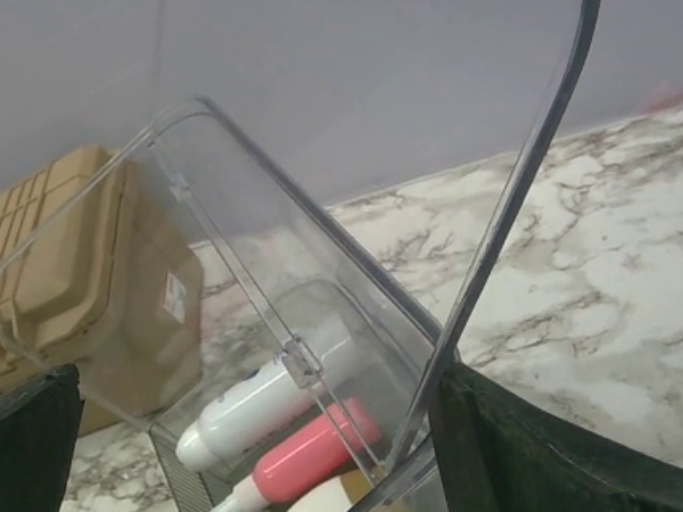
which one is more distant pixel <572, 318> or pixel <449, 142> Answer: Pixel <449, 142> is further away.
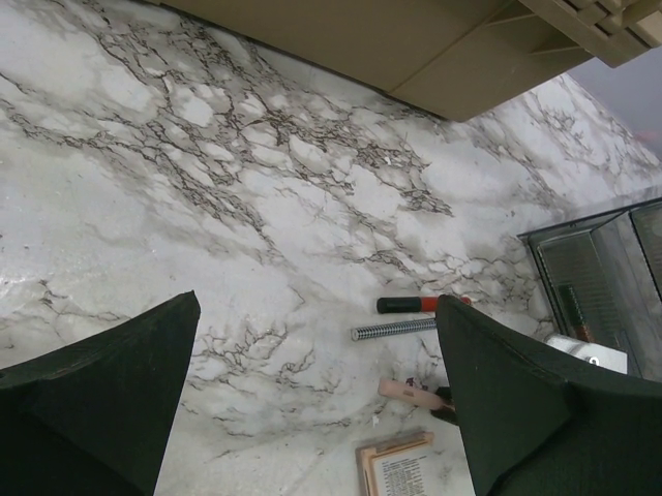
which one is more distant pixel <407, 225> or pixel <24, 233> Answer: Pixel <407, 225> is further away.
